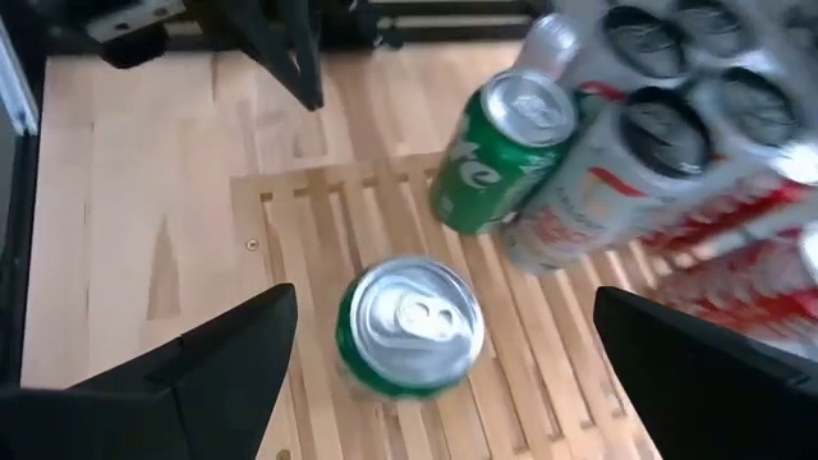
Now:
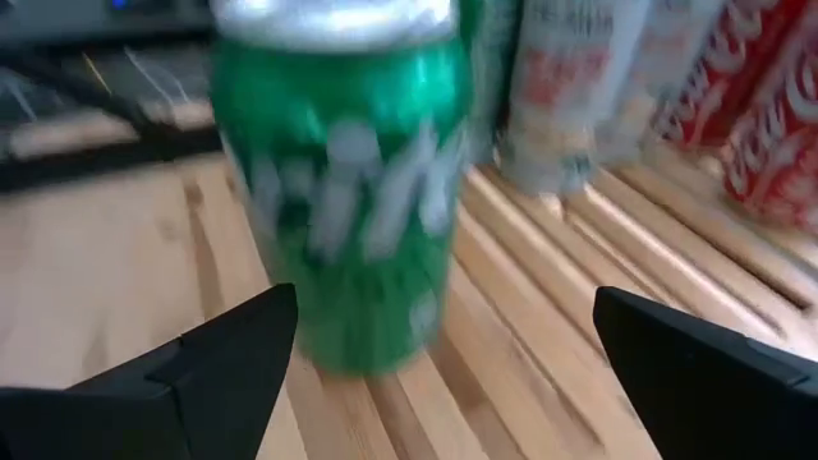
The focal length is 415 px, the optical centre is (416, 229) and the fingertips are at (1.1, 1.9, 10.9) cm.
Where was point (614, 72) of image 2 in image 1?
[594, 244]
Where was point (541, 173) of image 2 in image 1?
[526, 263]
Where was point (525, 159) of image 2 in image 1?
[519, 252]
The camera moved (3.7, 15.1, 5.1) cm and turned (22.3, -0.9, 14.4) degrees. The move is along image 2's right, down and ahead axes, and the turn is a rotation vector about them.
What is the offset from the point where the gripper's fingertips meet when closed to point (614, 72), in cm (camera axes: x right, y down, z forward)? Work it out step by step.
Match in image 1: (594, 244)
Lens distortion: small
With the camera's turn undone = (594, 244) rotated by (-22.3, 0.9, -14.4) degrees = (634, 364)
Parallax in y = 364 − 72 = 292 px
Pixels from centre = 364 − 229 = 135 px
Depth = (focal length × move down − pixels from centre × move ahead) ÷ parallax = (415 × 15.1 − 135 × 5.1) ÷ 292 = (6266.5 − 688.5) ÷ 292 = 5578 ÷ 292 = 19.1 cm
Right of the camera = (x − centre x) × depth ÷ focal length = (614 − 416) × 19.1 ÷ 415 = 9.1 cm
Down from the camera = (y − centre y) × depth ÷ focal length = (72 − 229) × 19.1 ÷ 415 = -7.2 cm
Offset = (right, down, depth) − fingertips = (9.1, -7.2, 19.1) − (1.1, 1.9, 10.9) = (8.0, -9.1, 8.2) cm
Between the fingers? no
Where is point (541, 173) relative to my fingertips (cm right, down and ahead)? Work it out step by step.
Match in image 1: (526, 263)
Lens distortion: small
With the camera's turn undone = (526, 263) rotated by (-22.3, 0.9, -14.4) degrees = (572, 404)
Parallax in y = 404 − 173 = 231 px
Pixels from centre = 404 − 229 = 175 px
Depth = (focal length × move down − pixels from centre × move ahead) ÷ parallax = (415 × 15.1 − 175 × 5.1) ÷ 231 = (6266.5 − 892.5) ÷ 231 = 5374 ÷ 231 = 23.3 cm
Right of the camera = (x − centre x) × depth ÷ focal length = (541 − 416) × 23.3 ÷ 415 = 7.0 cm
Down from the camera = (y − centre y) × depth ÷ focal length = (173 − 229) × 23.3 ÷ 415 = -3.1 cm
Offset = (right, down, depth) − fingertips = (7.0, -3.1, 23.3) − (1.1, 1.9, 10.9) = (5.9, -5.0, 12.4) cm
Between the fingers? no
